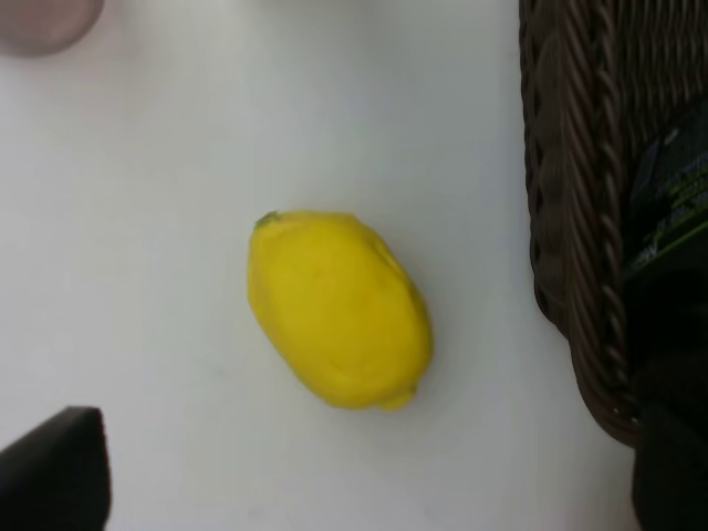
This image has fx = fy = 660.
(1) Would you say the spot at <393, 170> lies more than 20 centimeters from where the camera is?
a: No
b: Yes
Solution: b
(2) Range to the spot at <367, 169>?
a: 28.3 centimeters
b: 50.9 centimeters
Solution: a
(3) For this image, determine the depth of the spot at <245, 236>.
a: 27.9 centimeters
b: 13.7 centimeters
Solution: a
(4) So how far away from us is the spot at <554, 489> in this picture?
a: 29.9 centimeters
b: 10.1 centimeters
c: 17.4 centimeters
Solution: a
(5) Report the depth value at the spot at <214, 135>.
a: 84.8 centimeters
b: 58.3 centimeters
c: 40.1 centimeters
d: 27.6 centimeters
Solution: d
